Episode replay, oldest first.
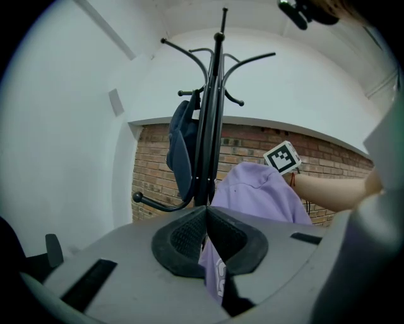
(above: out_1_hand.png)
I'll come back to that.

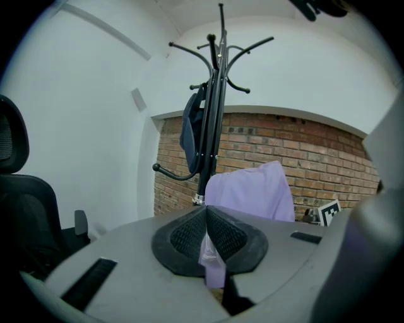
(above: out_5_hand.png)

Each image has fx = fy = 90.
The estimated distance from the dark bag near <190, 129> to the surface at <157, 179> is 0.891 metres.
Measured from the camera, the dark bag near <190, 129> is 0.220 metres away.
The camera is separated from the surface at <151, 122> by 0.845 metres.
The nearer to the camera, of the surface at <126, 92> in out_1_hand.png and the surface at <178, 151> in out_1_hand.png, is the surface at <178, 151> in out_1_hand.png.
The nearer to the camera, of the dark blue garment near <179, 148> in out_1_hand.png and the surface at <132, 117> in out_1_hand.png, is the dark blue garment near <179, 148> in out_1_hand.png.
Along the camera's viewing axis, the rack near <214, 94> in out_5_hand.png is 0.241 metres out.
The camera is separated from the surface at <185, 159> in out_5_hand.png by 0.794 metres.
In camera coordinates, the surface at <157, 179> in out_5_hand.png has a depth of 0.936 metres.
